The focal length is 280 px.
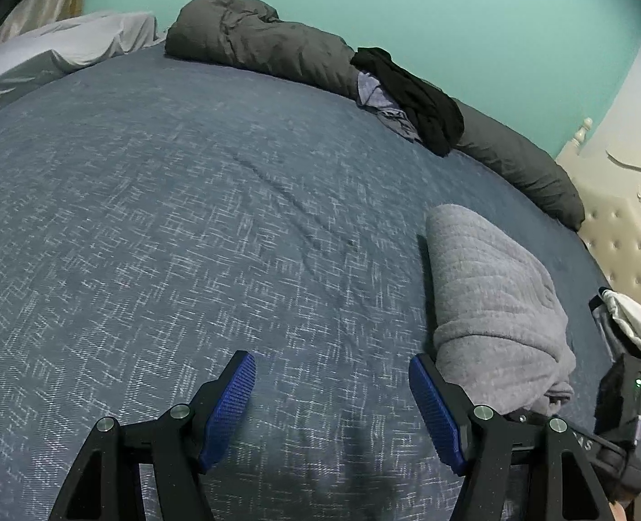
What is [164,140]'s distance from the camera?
0.937 ft

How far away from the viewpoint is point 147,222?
19.8cm

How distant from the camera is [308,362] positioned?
0.181 metres

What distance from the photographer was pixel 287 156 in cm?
35.3

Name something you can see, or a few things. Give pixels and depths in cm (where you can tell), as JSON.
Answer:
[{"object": "green wall", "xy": [466, 26]}, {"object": "dark duvet", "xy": [262, 48], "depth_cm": 58.0}, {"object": "cream headboard", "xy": [637, 224]}]

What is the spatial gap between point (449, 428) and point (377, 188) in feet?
1.179

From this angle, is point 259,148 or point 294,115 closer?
point 259,148

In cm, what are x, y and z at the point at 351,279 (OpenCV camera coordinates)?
(2.8, 1.7, 24.8)

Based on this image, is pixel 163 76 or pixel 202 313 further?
pixel 163 76

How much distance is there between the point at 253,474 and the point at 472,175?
2.801ft

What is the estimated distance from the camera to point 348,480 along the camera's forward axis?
0.131 m

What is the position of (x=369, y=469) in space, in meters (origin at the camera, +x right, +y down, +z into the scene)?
(0.031, 0.134, 0.140)

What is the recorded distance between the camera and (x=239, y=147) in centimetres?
32.9

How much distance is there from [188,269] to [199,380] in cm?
8.4

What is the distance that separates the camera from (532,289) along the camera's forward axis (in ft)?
0.739

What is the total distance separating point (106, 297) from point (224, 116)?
0.349 metres

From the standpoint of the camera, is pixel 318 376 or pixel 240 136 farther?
pixel 240 136

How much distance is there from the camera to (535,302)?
21.7cm
